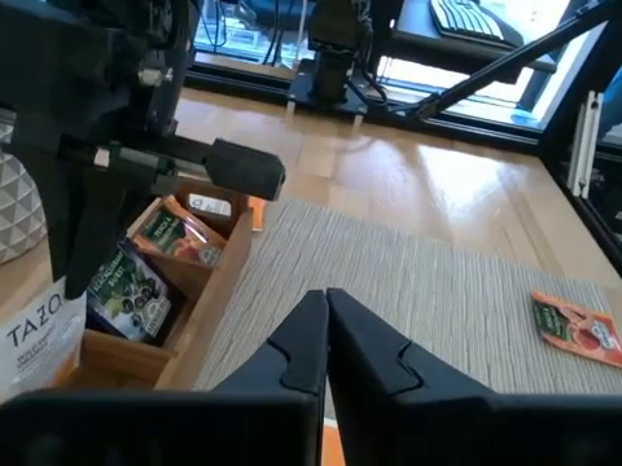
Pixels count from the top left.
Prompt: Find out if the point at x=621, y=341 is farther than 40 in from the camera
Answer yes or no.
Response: no

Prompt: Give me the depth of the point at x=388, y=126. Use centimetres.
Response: 68.6 cm

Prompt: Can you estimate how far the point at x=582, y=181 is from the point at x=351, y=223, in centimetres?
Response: 38.2 cm

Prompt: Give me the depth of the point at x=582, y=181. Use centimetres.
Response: 61.6 cm

